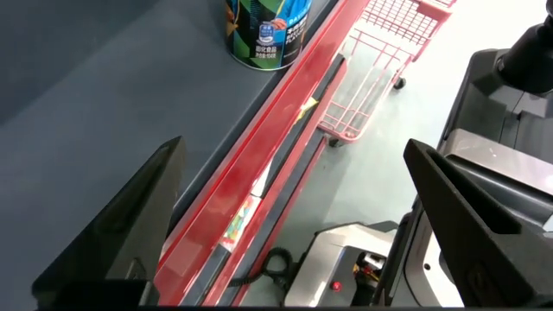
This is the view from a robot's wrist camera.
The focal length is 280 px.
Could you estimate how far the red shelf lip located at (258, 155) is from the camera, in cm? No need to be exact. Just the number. 23
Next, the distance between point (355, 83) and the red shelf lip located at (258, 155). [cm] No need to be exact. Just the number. 142
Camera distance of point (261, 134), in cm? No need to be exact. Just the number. 23
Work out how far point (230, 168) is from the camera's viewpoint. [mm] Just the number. 207
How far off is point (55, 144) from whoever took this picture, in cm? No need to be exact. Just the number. 20
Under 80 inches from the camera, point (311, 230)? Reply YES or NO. YES
